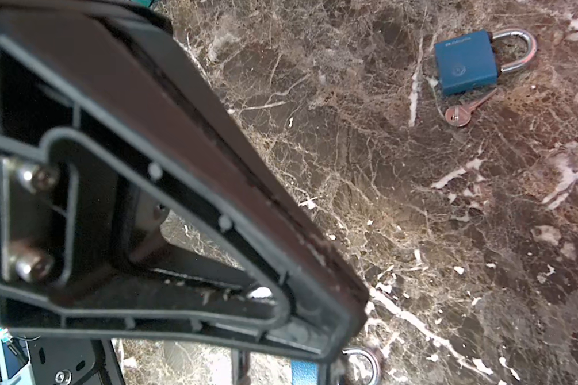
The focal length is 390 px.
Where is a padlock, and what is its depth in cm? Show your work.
Location: (469, 69)
Edge pixels: (480, 31), (493, 84)
Apparent span = sqrt((493 - 480)^2 + (84 - 31)^2) = 55 px
Real span: about 4.4 cm
Distance from the camera = focal length * real span / apparent span = 390 * 4.4 / 55 = 31.2 cm
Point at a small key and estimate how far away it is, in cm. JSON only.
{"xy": [458, 115], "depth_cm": 30.6}
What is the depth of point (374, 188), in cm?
31.5
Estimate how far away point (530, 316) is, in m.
0.248
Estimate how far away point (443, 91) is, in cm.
30.8
